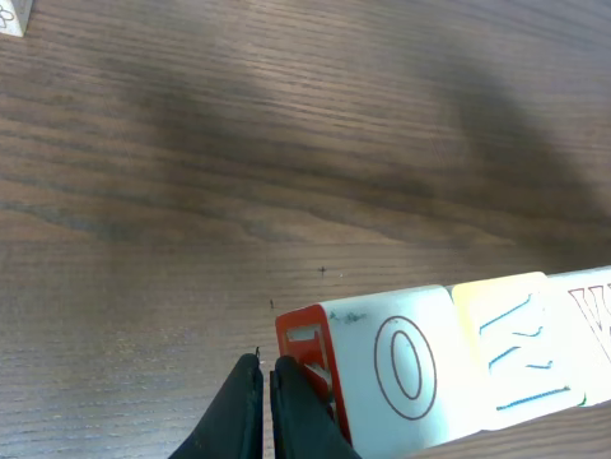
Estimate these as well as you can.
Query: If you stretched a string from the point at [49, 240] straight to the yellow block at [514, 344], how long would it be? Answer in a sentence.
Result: Between the point at [49, 240] and the yellow block at [514, 344], the distance is 19.8 centimeters.
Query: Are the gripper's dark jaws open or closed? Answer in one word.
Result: Closed
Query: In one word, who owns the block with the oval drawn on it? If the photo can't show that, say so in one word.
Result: Unknown
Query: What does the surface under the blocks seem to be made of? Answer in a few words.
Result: Wood, or a wood-look material
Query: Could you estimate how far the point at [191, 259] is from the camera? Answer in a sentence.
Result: The z-distance from the camera to the point at [191, 259] is 21.8 centimeters.
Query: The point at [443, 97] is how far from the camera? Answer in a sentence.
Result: As far as I can tell, the point at [443, 97] is 32.4 centimeters from the camera.
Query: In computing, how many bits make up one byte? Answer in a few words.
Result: Eight bits
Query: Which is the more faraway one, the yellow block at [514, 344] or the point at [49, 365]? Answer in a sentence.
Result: Looking at the yellow block at [514, 344] and the point at [49, 365], the one further back is the point at [49, 365].
